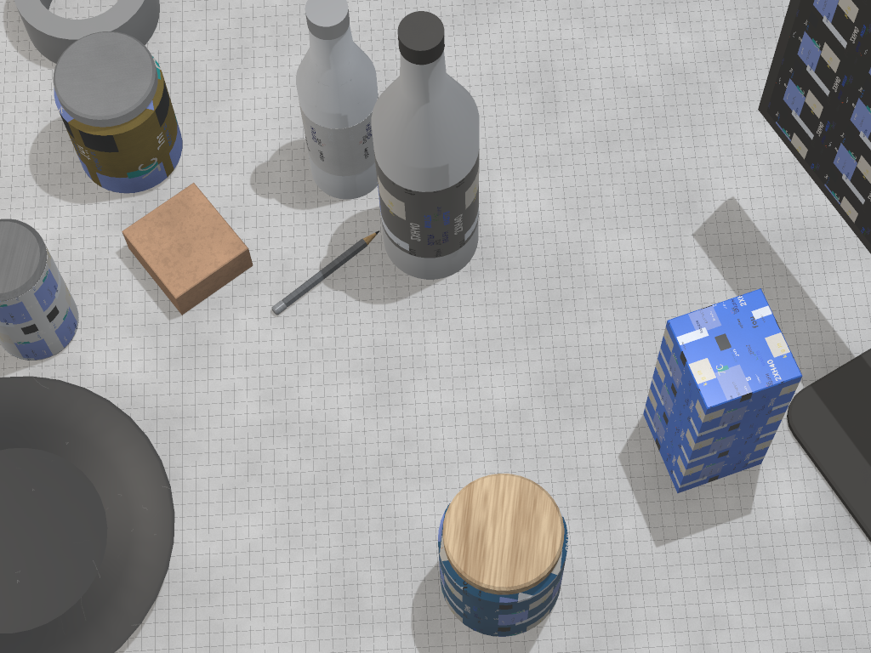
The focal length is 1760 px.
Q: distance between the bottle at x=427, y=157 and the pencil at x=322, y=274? about 21 centimetres
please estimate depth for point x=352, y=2 about 150 centimetres
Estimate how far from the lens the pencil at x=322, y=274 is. about 139 centimetres
